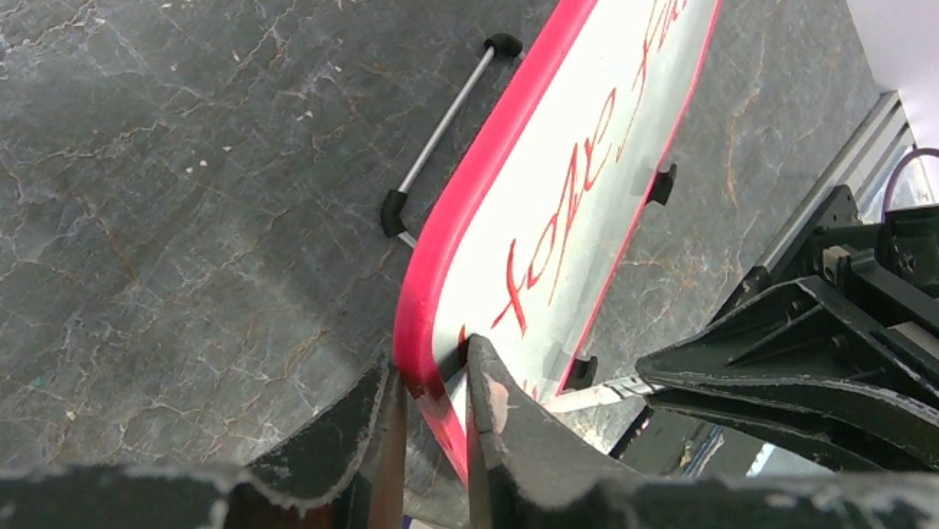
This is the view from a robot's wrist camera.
The board at (473,264) is located 3.3 centimetres from the end effector's fingertips.
